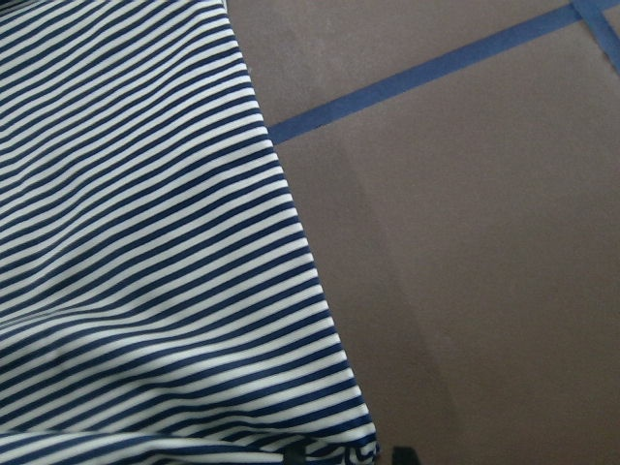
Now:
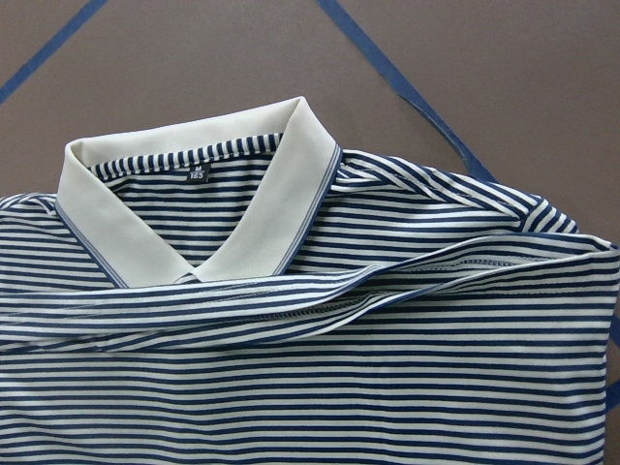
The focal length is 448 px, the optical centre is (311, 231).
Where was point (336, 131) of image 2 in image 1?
out of view
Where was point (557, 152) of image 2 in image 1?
out of view
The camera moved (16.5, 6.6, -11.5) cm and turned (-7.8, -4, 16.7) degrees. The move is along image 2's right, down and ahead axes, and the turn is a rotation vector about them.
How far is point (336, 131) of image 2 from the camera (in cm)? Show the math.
In image 1: out of view, so can't triangulate
Estimated depth: about 27.9 cm
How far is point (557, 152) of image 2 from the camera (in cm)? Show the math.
In image 1: out of view, so can't triangulate
Estimated depth: about 25.5 cm
